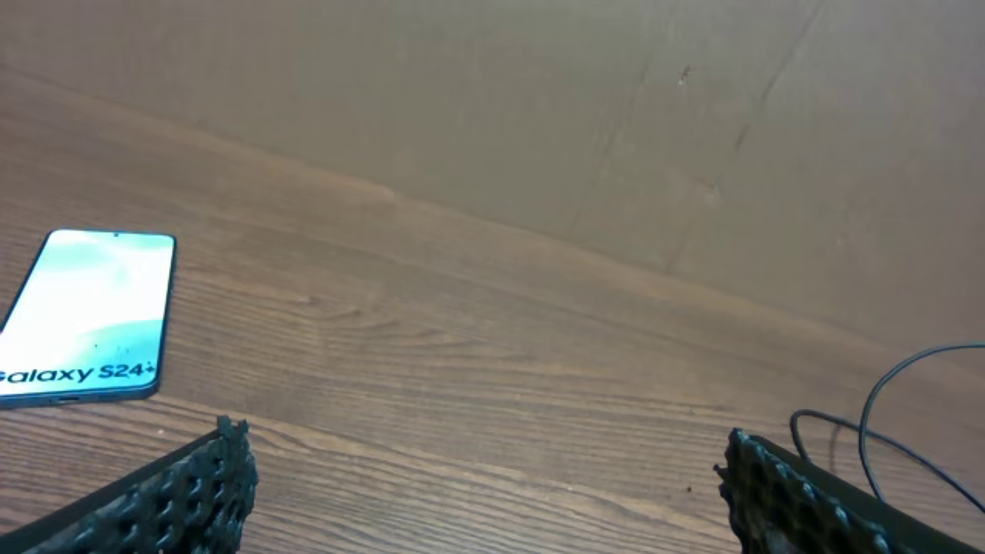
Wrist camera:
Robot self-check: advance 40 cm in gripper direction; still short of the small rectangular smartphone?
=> no
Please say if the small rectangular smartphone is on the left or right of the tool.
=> left
